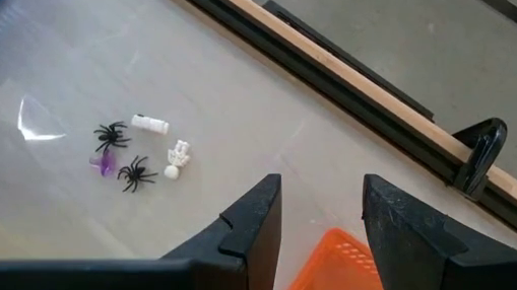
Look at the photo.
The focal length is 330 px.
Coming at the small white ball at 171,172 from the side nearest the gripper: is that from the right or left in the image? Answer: right
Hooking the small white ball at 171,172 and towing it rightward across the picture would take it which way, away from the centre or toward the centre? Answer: toward the centre
